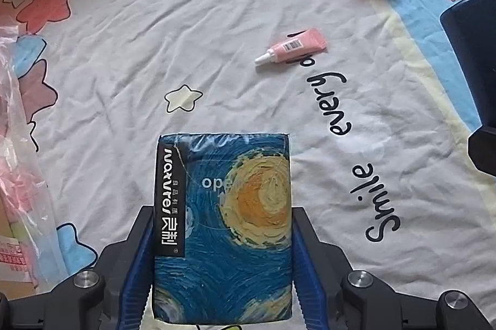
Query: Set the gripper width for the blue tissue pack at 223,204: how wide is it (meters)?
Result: ~0.043m
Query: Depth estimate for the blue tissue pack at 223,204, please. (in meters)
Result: ~0.103m
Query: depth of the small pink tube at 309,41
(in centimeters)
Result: ~31.0cm
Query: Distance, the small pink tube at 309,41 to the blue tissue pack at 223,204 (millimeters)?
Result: ~248mm
